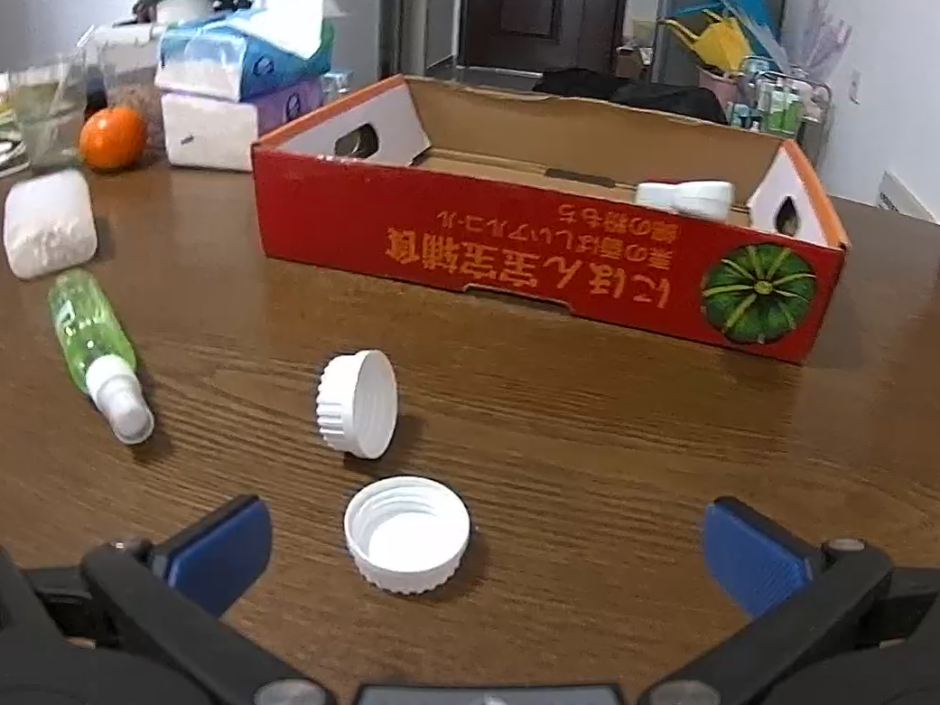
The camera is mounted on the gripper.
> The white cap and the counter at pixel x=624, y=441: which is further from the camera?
the counter
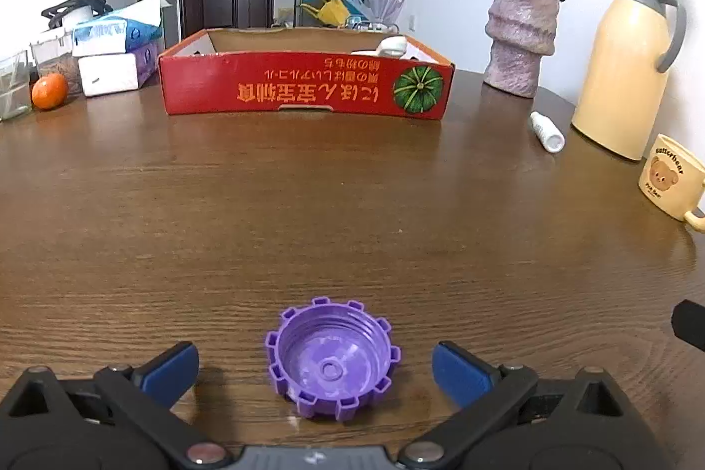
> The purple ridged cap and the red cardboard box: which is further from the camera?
the red cardboard box
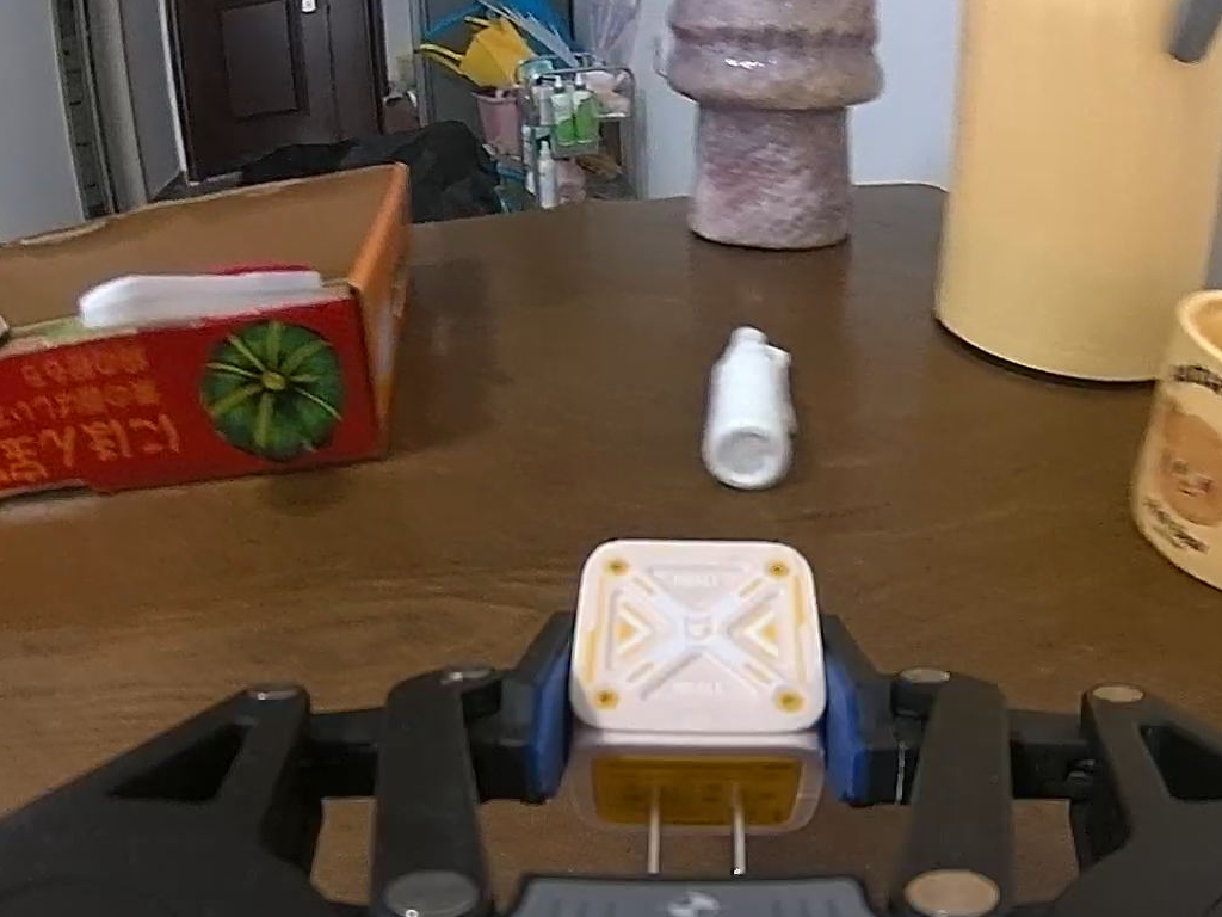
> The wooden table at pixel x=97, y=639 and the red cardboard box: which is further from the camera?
the red cardboard box
